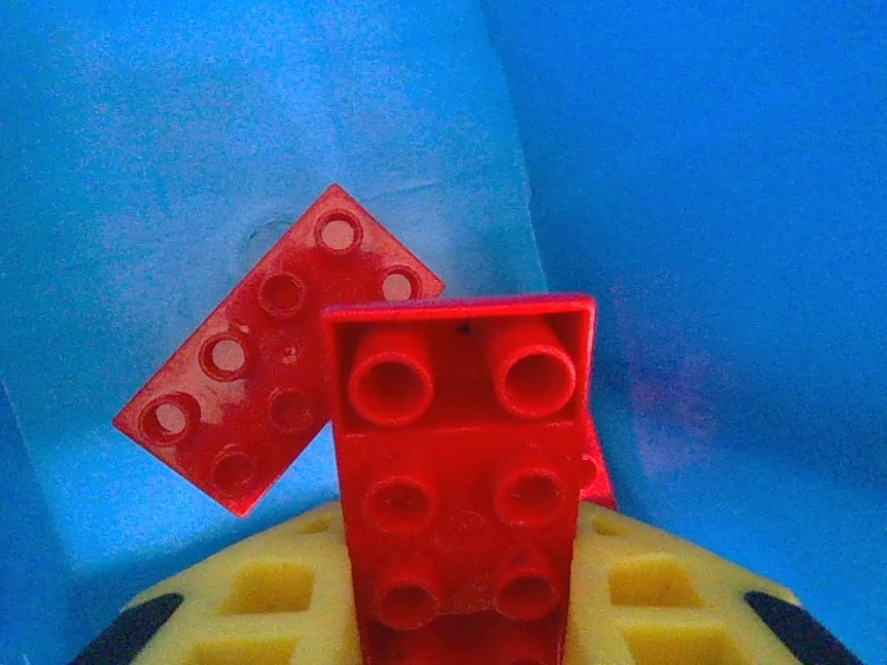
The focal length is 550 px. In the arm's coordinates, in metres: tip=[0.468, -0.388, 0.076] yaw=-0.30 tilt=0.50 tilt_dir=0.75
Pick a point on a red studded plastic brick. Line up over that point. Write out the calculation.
Red studded plastic brick: at (464, 457)
Where the gripper would land: (457, 537)
Gap right in the image ~ -0.006 m
Gap up in the image ~ 0.020 m
Image right, in the arm's axes = (cos(yaw), sin(yaw)) = (cos(-0.30), sin(-0.30)) = (0.955, -0.296)
Image up, in the arm's axes = (-sin(yaw), cos(yaw)) = (0.296, 0.955)
Move = gap right * image right + gap up * image up = -0.006 * (0.955, -0.296) + 0.020 * (0.296, 0.955) = (0.000, 0.021) m
New position = tip + move = (0.468, -0.388) + (0.000, 0.021) = (0.468, -0.367) m
Distance to move = sqrt(0.000**2 + 0.021**2) = 0.021 m
Lined up before the move (within 0.02 m)? 0.021 >= 0.02, so no
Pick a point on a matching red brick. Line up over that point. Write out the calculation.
Matching red brick: at (277, 366)
Where the gripper would land: (457, 537)
Gap right in the image ~ -0.031 m
Gap up in the image ~ 0.028 m
Image right, in the arm's axes = (cos(yaw), sin(yaw)) = (cos(-0.30), sin(-0.30)) = (0.955, -0.296)
Image up, in the arm's axes = (-sin(yaw), cos(yaw)) = (0.296, 0.955)
Move = gap right * image right + gap up * image up = -0.031 * (0.955, -0.296) + 0.028 * (0.296, 0.955) = (-0.021, 0.036) m
New position = tip + move = (0.468, -0.388) + (-0.021, 0.036) = (0.447, -0.352) m
Distance to move = sqrt((-0.021)**2 + 0.036**2) = 0.042 m
Lined up before the move (within 0.02 m)? 0.042 >= 0.02, so no
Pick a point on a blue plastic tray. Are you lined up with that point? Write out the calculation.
Blue plastic tray: at (693, 209)
Where the gripper would land: (457, 537)
Gap right in the image ~ 0.036 m
Gap up in the image ~ 0.055 m
Image right, in the arm's axes = (cos(yaw), sin(yaw)) = (cos(-0.30), sin(-0.30)) = (0.955, -0.296)
Image up, in the arm's axes = (-sin(yaw), cos(yaw)) = (0.296, 0.955)
Move = gap right * image right + gap up * image up = 0.036 * (0.955, -0.296) + 0.055 * (0.296, 0.955) = (0.051, 0.042) m
New position = tip + move = (0.468, -0.388) + (0.051, 0.042) = (0.519, -0.346) m
Distance to move = sqrt(0.051**2 + 0.042**2) = 0.066 m
Lined up (within 0.02 m)? 0.066 >= 0.02, so no
